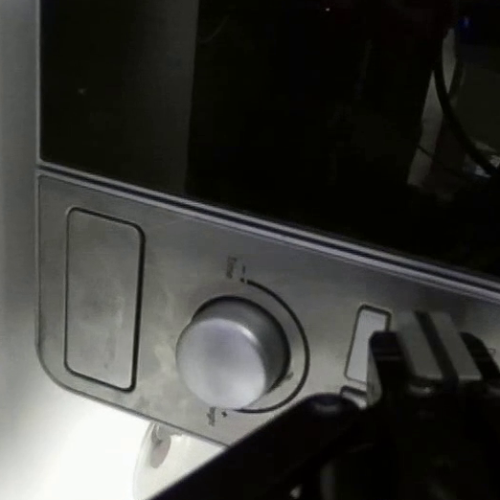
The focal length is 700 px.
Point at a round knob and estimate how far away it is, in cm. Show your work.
Position in the image: (231, 353)
Edges: (193, 393), (270, 315)
Apparent size = sqrt((270 - 193)^2 + (393 - 315)^2) = 110 px
Physical size: about 3.4 cm
Distance from the camera = focal length * physical size / apparent size = 700 * 3.4 / 110 = 21.6 cm
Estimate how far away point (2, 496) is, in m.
0.27
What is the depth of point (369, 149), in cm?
17.9
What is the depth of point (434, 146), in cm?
17.3
